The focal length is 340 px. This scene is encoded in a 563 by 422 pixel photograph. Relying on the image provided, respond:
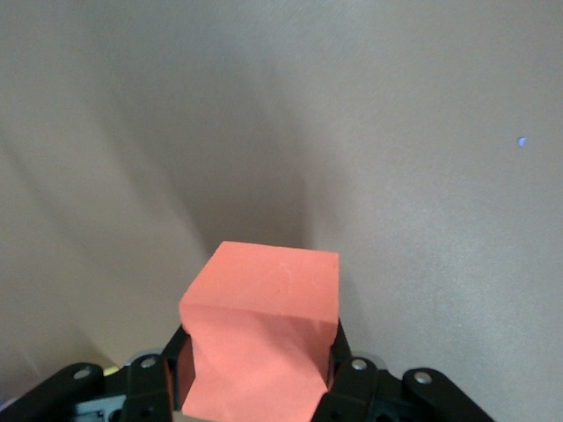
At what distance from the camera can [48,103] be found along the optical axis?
0.781 feet

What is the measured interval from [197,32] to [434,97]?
14.9 centimetres

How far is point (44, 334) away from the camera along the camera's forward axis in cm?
28.6

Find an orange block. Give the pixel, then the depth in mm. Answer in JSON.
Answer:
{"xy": [263, 331], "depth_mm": 129}

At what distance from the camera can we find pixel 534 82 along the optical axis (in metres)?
0.187

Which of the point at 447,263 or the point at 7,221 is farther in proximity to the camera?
the point at 7,221

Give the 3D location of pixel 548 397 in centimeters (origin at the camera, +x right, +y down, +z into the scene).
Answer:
(17.6, 12.2, 22.6)

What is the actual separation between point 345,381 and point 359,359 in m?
0.016

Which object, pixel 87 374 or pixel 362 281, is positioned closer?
pixel 87 374

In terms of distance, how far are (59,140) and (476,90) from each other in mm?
276

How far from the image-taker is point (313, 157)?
0.216 meters

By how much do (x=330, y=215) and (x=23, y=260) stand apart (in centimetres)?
24.8

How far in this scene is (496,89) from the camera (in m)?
0.191

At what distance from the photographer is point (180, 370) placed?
0.414ft

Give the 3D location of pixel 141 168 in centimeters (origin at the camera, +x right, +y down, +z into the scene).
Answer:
(-10.0, -3.2, 23.7)

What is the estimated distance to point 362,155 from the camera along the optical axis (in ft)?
0.692

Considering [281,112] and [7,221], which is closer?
[281,112]

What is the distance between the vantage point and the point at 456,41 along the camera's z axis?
18.9 centimetres
